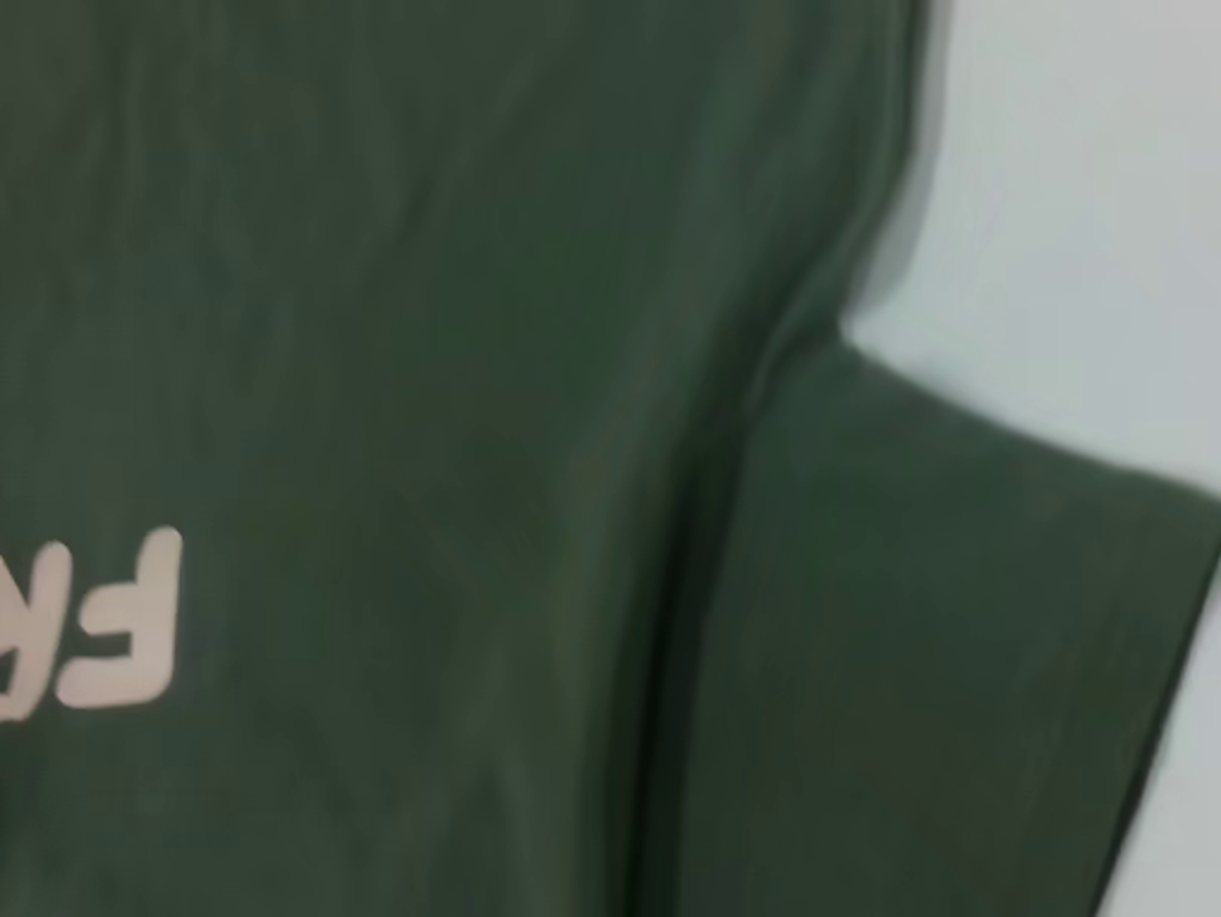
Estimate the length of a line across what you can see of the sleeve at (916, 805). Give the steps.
Real size ≈ 9.0 cm
Edge pixels: (679, 726), (1112, 871)
Size in the image = √((1112 - 679)² + (871 - 726)²) = 457 px
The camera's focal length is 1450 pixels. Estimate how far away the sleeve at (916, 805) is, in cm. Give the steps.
Depth = focal length · real size / size in the image = 1450 · 9.0 / 457 = 28.6 cm
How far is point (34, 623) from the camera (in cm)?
39.3
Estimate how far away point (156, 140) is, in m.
0.449
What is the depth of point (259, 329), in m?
0.402
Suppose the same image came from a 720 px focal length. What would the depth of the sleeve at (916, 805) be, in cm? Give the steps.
Depth = focal length · real size / size in the image = 720 · 9.0 / 457 = 14.2 cm
